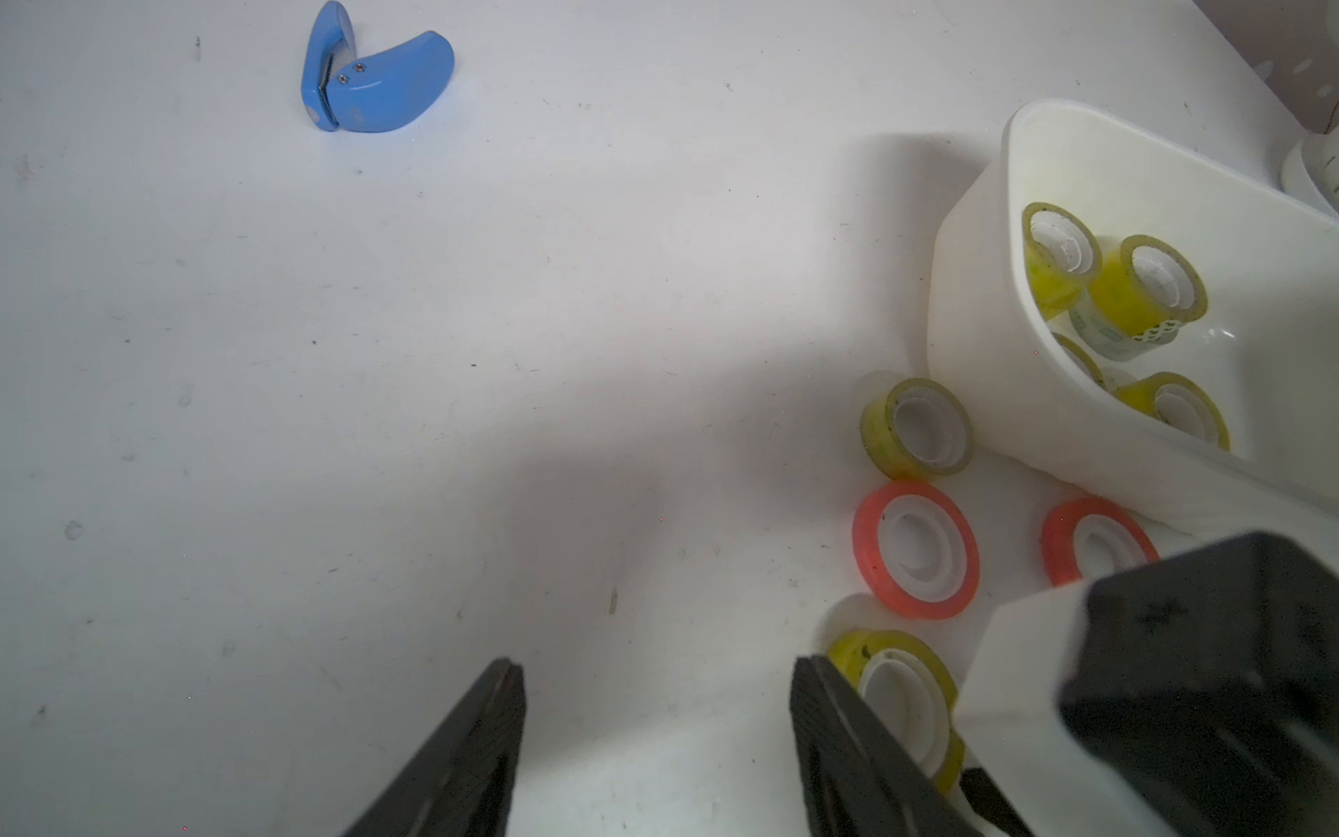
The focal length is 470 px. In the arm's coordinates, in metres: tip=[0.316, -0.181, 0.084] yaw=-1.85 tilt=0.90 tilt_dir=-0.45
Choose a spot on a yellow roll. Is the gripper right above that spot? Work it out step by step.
Yellow roll: pixel (918, 440)
Going straight down, the gripper lands at: (617, 657)
Error right in the image ≈ 0.133 m
Error up in the image ≈ 0.081 m
Image right, in the arm's axes = (cos(yaw), sin(yaw)) = (cos(-1.85), sin(-1.85)) = (-0.276, -0.961)
Image up, in the arm's axes = (-sin(yaw), cos(yaw)) = (0.961, -0.276)
Move = error right × image right + error up × image up = 0.133 × (-0.276, -0.961) + 0.081 × (0.961, -0.276) = (0.041, -0.150) m
Goal = tip + move = (0.316, -0.181) + (0.041, -0.150) = (0.357, -0.331) m
Length of the move = √(0.041² + (-0.150)²) = 0.156 m
Lined up (within 0.02 m)? 0.156 ≥ 0.02, so no
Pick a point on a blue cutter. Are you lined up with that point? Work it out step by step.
Blue cutter: pixel (369, 94)
Going straight down, the gripper lands at: (617, 657)
Error right in the image ≈ -0.118 m
Error up in the image ≈ 0.208 m
Image right, in the arm's axes = (cos(yaw), sin(yaw)) = (cos(-1.85), sin(-1.85)) = (-0.276, -0.961)
Image up, in the arm's axes = (-sin(yaw), cos(yaw)) = (0.961, -0.276)
Move = error right × image right + error up × image up = -0.118 × (-0.276, -0.961) + 0.208 × (0.961, -0.276) = (0.232, 0.056) m
Goal = tip + move = (0.316, -0.181) + (0.232, 0.056) = (0.548, -0.125) m
Length of the move = √(0.232² + 0.056²) = 0.239 m
Lined up (within 0.02 m)? 0.239 ≥ 0.02, so no
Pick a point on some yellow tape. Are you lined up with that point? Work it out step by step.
Yellow tape: pixel (1057, 283)
Going straight down, the gripper lands at: (617, 657)
Error right in the image ≈ 0.203 m
Error up in the image ≈ 0.150 m
Image right, in the arm's axes = (cos(yaw), sin(yaw)) = (cos(-1.85), sin(-1.85)) = (-0.276, -0.961)
Image up, in the arm's axes = (-sin(yaw), cos(yaw)) = (0.961, -0.276)
Move = error right × image right + error up × image up = 0.203 × (-0.276, -0.961) + 0.150 × (0.961, -0.276) = (0.088, -0.236) m
Goal = tip + move = (0.316, -0.181) + (0.088, -0.236) = (0.404, -0.417) m
Length of the move = √(0.088² + (-0.236)²) = 0.252 m
Lined up (within 0.02 m)? 0.252 ≥ 0.02, so no
